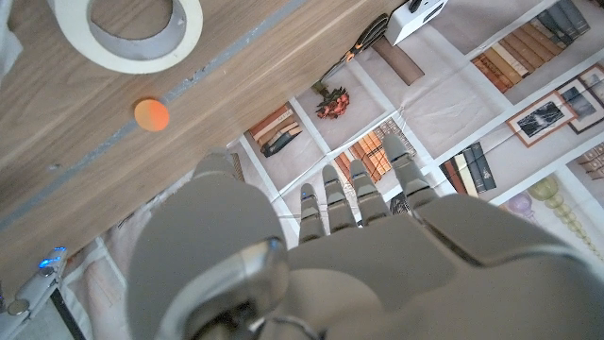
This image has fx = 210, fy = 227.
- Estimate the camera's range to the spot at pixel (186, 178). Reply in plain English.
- 22.9 inches, roughly.
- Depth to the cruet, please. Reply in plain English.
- I can't tell, because I don't see any cruet.
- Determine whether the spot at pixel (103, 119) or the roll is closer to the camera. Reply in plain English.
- I'd say the roll.
